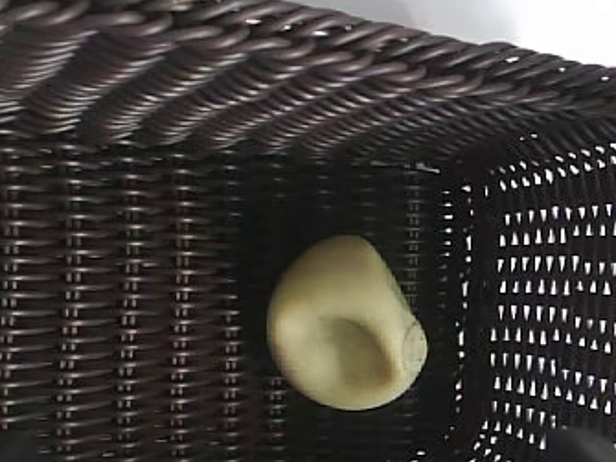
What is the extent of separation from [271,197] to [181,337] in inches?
2.28

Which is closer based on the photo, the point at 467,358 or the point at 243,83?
the point at 243,83

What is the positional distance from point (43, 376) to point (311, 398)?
10.0cm

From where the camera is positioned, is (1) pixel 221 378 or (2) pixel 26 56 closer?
(2) pixel 26 56

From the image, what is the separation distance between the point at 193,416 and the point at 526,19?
21.9 cm

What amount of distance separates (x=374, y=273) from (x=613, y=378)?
0.091 metres

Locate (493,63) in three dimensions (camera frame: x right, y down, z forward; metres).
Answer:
(0.049, -0.044, 0.253)

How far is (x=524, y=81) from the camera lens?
0.261 meters

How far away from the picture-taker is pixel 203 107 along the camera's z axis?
263 mm

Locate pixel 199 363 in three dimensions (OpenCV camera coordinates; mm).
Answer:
(-37, 45, 318)

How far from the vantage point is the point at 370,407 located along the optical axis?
35.9 cm

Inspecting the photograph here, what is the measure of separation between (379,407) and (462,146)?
105mm

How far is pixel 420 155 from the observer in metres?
0.347

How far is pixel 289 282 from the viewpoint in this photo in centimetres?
32.2

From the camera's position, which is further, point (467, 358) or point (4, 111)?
point (467, 358)

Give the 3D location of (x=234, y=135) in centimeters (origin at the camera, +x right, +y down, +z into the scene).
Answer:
(-2.3, -3.0, 29.8)

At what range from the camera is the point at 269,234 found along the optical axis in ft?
1.085

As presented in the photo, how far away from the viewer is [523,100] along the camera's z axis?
0.265m

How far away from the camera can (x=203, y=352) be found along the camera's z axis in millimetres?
319

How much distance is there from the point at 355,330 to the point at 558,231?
8.6 centimetres

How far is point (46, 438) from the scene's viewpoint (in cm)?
29.0
